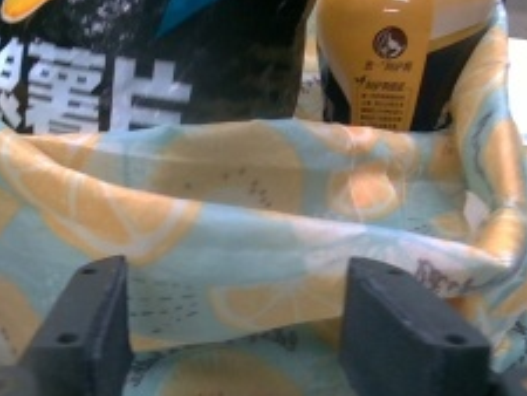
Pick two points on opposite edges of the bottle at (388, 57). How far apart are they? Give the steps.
Real span ≈ 4.9 cm
Edges: (322, 57), (467, 57)
Apparent span = 467 - 322 = 145 px
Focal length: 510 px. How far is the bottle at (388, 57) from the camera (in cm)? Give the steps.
Depth = focal length * real span / apparent span = 510 * 4.9 / 145 = 17.2 cm
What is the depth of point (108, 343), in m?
0.079
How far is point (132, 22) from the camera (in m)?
0.136
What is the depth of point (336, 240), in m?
0.096
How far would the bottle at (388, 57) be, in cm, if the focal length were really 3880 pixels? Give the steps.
Depth = focal length * real span / apparent span = 3880 * 4.9 / 145 = 131.1 cm
